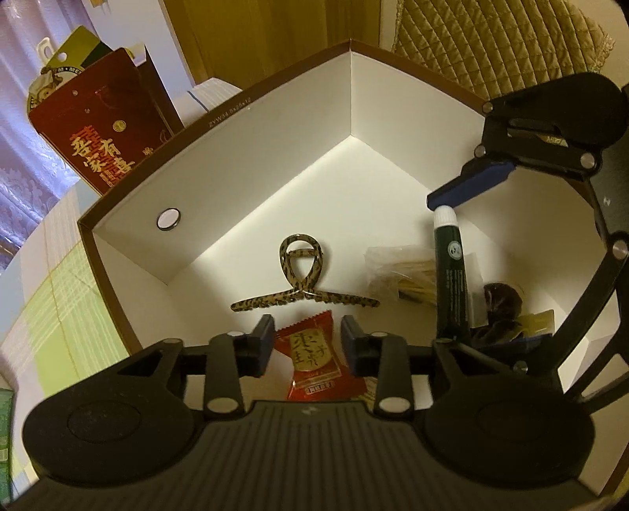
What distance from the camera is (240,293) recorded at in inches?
9.10

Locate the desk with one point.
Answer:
[51, 315]

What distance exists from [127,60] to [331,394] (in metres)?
0.273

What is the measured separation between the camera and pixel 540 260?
0.622 feet

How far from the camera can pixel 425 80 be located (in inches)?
6.84

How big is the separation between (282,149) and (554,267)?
0.250 m

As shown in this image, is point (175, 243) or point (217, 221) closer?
point (175, 243)

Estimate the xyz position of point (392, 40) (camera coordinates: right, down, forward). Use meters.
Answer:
(0.203, -0.518, 0.565)

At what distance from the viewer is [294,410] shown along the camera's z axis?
5.7 centimetres

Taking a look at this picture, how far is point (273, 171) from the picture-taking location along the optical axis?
245 mm

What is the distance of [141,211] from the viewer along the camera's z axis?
17.0 centimetres

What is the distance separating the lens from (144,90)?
181 millimetres

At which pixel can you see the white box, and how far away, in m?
[275,130], 0.212 m

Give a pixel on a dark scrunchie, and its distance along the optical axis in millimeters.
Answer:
(503, 303), 168 millimeters

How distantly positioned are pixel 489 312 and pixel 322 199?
6.68 inches

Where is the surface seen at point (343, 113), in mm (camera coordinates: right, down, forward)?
(32, -131, 256)

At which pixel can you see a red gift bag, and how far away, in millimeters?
(98, 138), 188 millimeters

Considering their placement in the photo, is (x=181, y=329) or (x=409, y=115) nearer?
(x=181, y=329)

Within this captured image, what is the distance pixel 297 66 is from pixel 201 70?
28.0 cm

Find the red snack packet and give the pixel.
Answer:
(311,360)

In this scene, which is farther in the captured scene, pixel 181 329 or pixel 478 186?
pixel 181 329

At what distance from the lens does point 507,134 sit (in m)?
0.115
